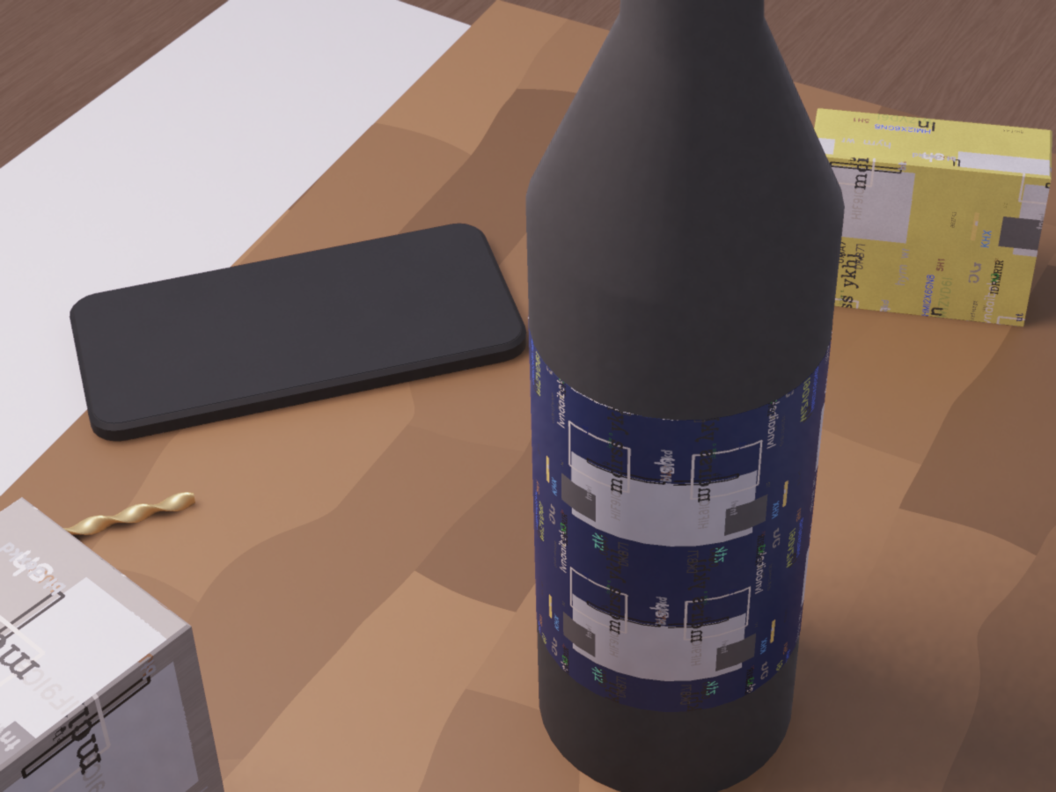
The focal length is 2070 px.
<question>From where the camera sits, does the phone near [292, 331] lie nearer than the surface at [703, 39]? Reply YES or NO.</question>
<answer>NO.</answer>
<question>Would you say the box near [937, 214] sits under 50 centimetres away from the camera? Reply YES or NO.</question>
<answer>NO.</answer>
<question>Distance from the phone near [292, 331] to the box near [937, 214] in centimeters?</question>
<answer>22.9 centimetres.</answer>
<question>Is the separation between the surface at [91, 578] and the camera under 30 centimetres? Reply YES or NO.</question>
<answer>NO.</answer>
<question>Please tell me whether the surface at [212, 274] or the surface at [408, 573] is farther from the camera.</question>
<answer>The surface at [212, 274].</answer>
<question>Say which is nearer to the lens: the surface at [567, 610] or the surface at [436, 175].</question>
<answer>The surface at [567, 610].</answer>
